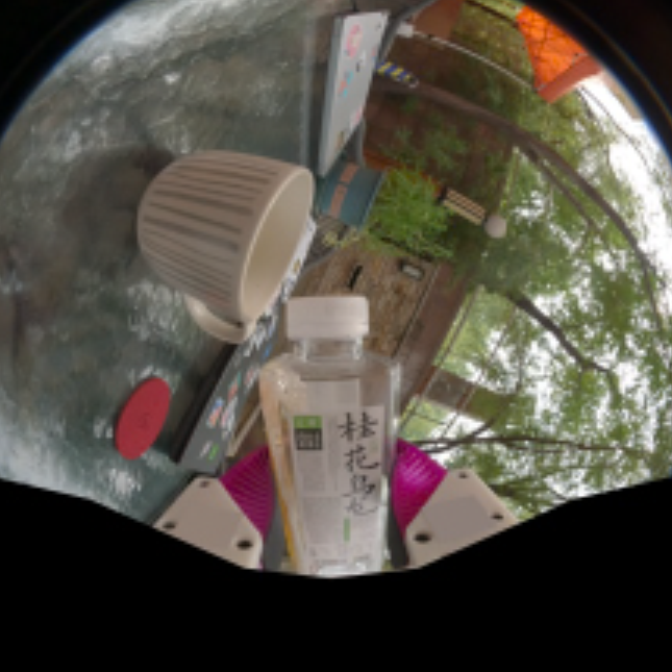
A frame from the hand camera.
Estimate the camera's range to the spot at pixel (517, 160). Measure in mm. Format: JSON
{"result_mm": 2415}
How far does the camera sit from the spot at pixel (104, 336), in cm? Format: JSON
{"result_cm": 12.4}
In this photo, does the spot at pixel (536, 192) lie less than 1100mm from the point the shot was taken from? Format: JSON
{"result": false}
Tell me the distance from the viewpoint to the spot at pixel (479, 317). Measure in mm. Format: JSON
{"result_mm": 3463}
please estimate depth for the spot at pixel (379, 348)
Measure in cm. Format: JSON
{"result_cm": 359.6}
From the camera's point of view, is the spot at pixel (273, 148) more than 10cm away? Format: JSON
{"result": true}
